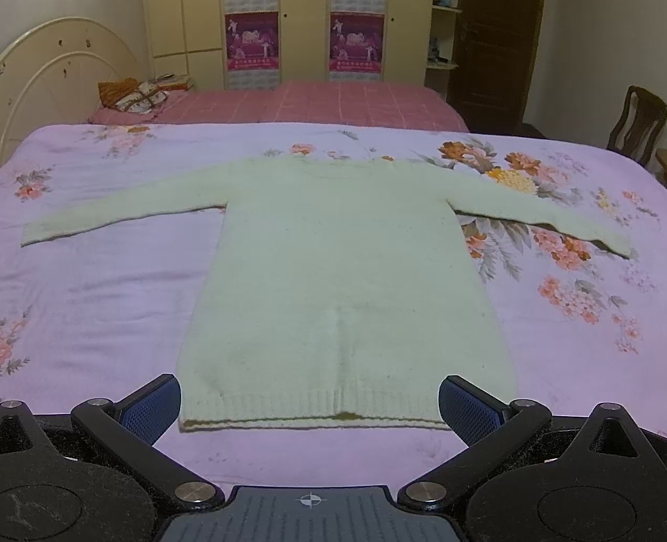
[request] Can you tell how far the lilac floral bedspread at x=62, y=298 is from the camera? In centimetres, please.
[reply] That's 44.3 centimetres.
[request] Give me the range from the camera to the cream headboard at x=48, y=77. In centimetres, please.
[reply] The cream headboard at x=48, y=77 sits about 127.9 centimetres away.
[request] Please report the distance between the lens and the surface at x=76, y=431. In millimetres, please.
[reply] The surface at x=76, y=431 sits about 76 millimetres away.
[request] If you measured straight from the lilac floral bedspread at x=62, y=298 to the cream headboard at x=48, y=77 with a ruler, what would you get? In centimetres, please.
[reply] About 154.4 centimetres apart.
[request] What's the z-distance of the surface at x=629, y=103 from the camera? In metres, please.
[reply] The surface at x=629, y=103 sits about 1.954 metres away.
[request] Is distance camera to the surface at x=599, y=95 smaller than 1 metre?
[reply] No
